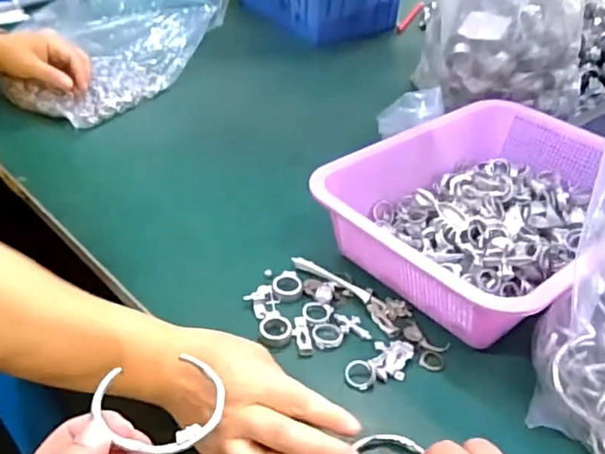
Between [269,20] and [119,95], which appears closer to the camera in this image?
[119,95]

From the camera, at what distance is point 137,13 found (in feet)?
2.70

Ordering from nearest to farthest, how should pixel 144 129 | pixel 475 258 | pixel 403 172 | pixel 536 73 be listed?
pixel 475 258 < pixel 403 172 < pixel 536 73 < pixel 144 129

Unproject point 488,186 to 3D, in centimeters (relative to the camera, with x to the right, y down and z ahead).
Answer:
(18.2, -4.0, 57.8)

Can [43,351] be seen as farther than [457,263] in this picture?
No

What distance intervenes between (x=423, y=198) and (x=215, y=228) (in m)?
0.22

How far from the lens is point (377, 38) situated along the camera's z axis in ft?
3.35

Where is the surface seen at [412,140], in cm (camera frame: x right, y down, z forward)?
(10.9, -8.6, 58.4)

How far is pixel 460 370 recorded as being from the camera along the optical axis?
44.8cm

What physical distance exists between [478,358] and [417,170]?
0.22m

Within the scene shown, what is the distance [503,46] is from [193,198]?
0.38 m

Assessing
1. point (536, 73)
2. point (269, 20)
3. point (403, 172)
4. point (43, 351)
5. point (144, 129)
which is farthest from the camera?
point (269, 20)

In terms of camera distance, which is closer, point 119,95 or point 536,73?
point 536,73

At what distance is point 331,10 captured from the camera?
945mm

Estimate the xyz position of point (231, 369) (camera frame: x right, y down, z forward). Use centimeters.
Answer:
(-4.5, 9.1, 37.0)

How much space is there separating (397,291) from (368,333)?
5.0cm

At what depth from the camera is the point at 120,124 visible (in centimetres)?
74.0

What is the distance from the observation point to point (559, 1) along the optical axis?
2.120 ft

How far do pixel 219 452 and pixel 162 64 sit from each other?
61.9 cm

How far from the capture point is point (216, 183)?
0.68 m

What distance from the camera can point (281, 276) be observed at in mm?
512

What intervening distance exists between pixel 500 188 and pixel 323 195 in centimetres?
19.8

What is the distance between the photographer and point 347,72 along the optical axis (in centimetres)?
92.5
